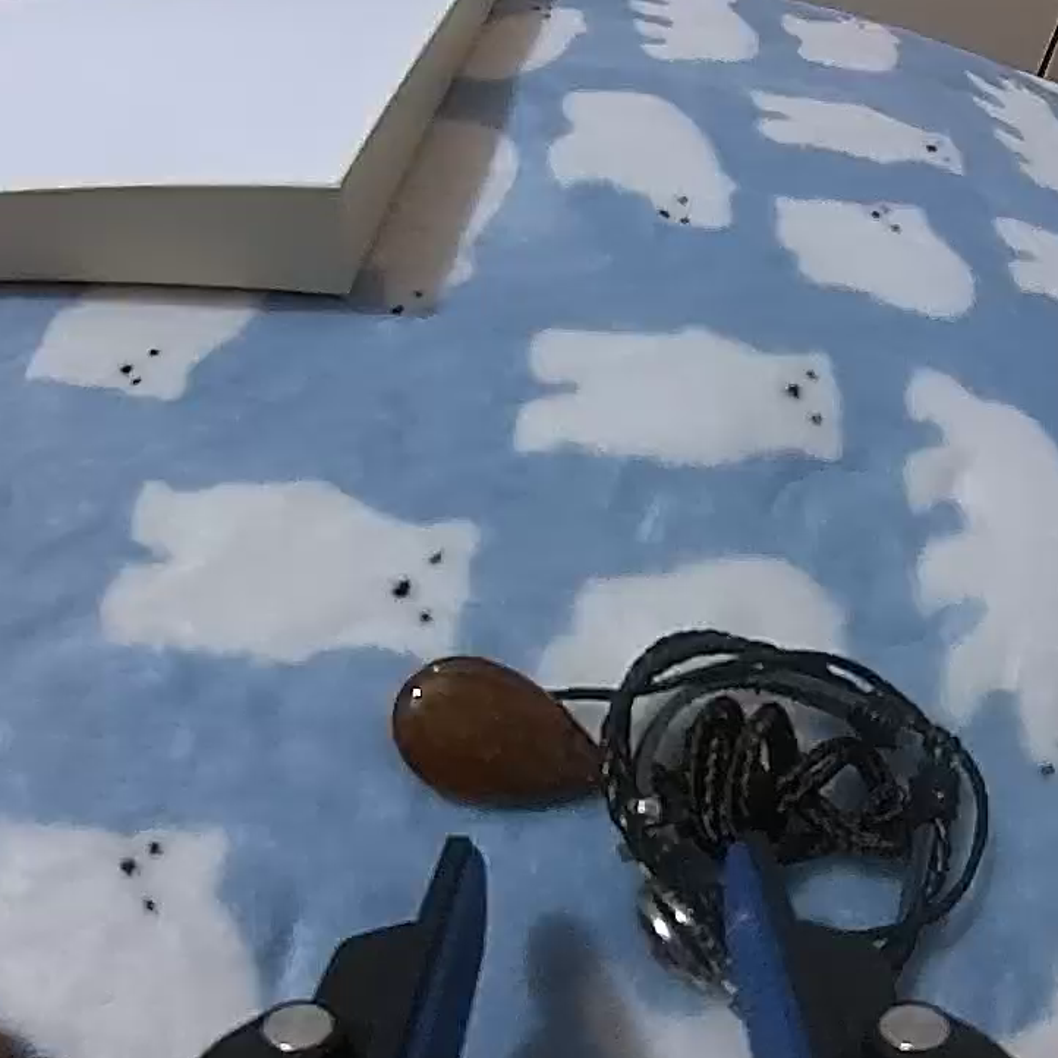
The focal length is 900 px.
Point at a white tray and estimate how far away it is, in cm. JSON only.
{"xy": [186, 100], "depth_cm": 25.3}
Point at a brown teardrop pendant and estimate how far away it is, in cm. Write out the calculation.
Position in the image: (479, 734)
Edges: (393, 731), (583, 731)
Size in the image = 583 - 393 = 190 px
True size ≈ 3.3 cm
Depth = focal length · true size / size in the image = 900 · 3.3 / 190 = 15.6 cm
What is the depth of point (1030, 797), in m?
0.17
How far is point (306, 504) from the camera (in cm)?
18.0
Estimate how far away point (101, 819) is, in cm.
14.3
